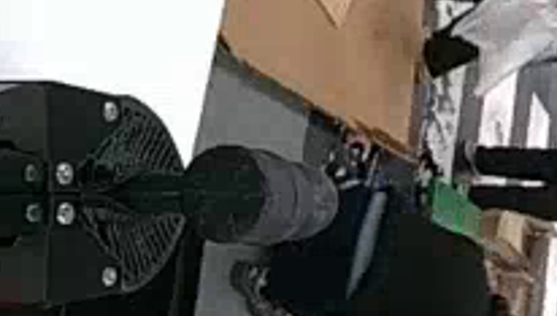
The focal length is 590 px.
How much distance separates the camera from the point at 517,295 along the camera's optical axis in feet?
11.265

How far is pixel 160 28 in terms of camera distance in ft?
2.029

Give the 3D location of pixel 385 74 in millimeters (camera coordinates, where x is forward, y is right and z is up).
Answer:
(2374, 440, 340)

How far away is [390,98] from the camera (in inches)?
94.13

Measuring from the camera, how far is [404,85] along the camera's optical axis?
2475 millimetres

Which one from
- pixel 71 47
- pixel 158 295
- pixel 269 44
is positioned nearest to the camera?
pixel 158 295

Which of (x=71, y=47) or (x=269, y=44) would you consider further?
(x=269, y=44)

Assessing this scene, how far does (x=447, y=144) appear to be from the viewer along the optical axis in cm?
300.0

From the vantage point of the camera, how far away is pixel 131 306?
477 millimetres

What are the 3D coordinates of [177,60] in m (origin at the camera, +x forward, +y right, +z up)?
(0.633, -0.101, 0.099)

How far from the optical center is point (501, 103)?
12.057 feet

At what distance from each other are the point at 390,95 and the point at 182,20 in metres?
1.844

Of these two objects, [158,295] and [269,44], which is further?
[269,44]

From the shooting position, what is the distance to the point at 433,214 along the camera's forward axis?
2.444 m

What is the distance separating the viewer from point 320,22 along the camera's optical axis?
206.2 centimetres

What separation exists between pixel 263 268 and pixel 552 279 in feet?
12.301

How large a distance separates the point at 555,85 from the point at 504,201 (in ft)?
7.471

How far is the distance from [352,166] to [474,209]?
0.867m

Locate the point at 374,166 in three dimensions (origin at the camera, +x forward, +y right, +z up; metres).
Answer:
(2.415, 0.404, -0.034)

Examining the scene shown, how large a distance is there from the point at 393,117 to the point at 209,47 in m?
1.830

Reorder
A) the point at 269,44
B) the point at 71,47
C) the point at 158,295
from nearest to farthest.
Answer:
the point at 158,295 < the point at 71,47 < the point at 269,44

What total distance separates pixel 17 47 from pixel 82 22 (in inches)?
2.56
